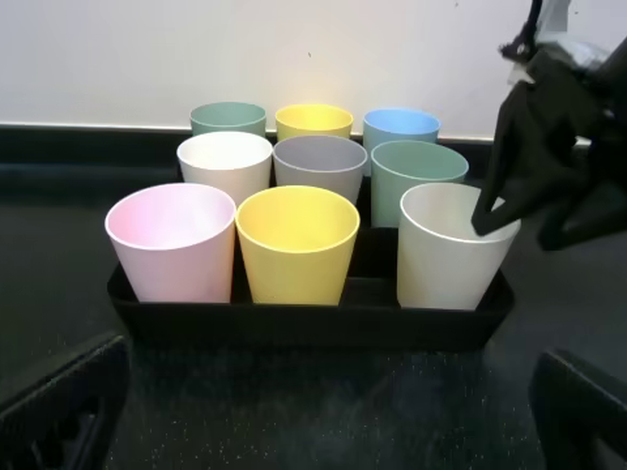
approach-axis distance from fingertips to the cream cup at (x=455, y=248): 5.8 inches.
the yellow cup at (x=315, y=124) offset from the gripper tips along pointing direction: 13.9 inches.
the black tray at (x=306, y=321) left/right of gripper: Left.
the cream cup at (x=455, y=248) left/right of gripper: Right.
